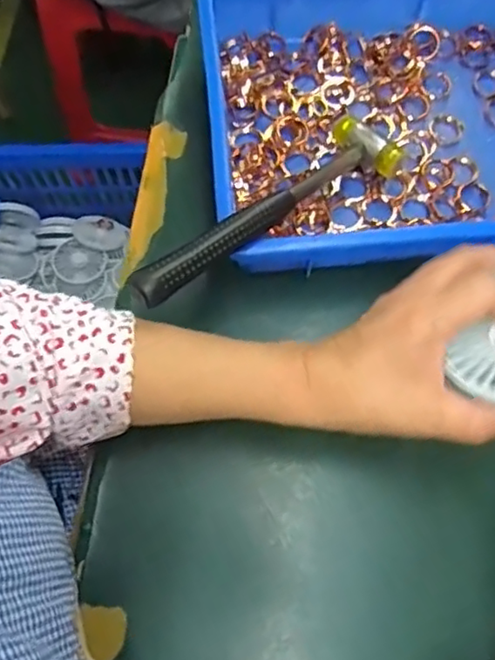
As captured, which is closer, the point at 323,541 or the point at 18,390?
the point at 18,390

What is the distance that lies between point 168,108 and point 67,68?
636 millimetres

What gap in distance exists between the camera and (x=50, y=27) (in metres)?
0.986

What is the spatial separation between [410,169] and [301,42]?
153mm

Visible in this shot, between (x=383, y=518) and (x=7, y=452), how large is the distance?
0.857ft

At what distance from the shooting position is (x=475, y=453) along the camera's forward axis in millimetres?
426

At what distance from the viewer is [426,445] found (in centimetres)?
43.7

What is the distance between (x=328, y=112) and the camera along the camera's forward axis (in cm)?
50.1

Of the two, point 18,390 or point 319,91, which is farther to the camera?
point 319,91

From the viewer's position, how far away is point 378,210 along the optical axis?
478 millimetres

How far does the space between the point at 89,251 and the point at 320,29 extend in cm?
60.9

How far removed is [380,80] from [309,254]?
19.5 centimetres

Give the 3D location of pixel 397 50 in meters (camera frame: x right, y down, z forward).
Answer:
(0.127, -0.234, 0.515)

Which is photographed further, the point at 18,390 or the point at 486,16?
the point at 486,16

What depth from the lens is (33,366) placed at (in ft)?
1.044

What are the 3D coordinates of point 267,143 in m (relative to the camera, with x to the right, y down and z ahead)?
(0.017, -0.149, 0.492)

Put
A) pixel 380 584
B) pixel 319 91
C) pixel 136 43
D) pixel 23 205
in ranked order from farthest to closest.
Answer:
pixel 136 43, pixel 23 205, pixel 319 91, pixel 380 584

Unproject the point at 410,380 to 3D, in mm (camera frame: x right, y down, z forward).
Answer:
(90, 28, 328)

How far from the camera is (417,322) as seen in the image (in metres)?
0.328

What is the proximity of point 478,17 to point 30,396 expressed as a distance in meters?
0.477

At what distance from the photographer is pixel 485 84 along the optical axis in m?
0.509

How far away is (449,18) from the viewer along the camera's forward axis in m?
0.523

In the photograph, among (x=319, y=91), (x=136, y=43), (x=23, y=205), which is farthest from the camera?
(x=136, y=43)
